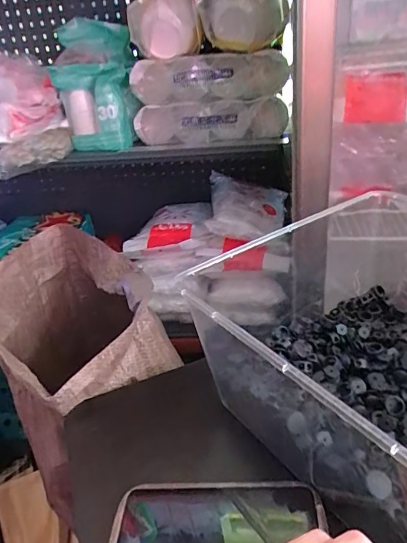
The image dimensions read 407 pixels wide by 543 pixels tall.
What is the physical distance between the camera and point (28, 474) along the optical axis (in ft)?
3.304

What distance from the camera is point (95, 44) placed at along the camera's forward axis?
893 millimetres

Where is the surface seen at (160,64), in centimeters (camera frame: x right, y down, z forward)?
(-7.7, -37.5, 77.7)

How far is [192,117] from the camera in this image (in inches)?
30.41

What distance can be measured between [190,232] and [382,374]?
594mm

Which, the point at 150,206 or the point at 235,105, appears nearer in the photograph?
the point at 235,105

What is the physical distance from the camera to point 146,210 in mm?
1276

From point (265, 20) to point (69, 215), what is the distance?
688mm

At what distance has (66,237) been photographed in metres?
0.796

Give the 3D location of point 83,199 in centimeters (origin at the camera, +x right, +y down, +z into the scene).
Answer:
(-33.7, -20.1, 120.4)

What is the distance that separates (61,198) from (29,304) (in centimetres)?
53.1

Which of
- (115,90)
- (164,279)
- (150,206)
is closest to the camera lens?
(115,90)

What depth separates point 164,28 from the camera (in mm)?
694

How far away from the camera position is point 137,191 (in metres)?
1.191

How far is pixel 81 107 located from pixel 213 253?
0.398m

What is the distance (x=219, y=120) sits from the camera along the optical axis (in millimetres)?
786

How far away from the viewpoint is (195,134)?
81.8 cm

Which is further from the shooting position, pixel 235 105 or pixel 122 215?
pixel 122 215

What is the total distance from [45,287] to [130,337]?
1.216 ft

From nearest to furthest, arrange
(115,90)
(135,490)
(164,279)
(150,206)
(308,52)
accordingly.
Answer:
(135,490) → (308,52) → (115,90) → (164,279) → (150,206)

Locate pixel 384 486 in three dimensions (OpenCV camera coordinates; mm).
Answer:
(114, 135, 270)

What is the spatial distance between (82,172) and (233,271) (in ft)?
1.506

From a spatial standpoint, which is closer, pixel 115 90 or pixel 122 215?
pixel 115 90
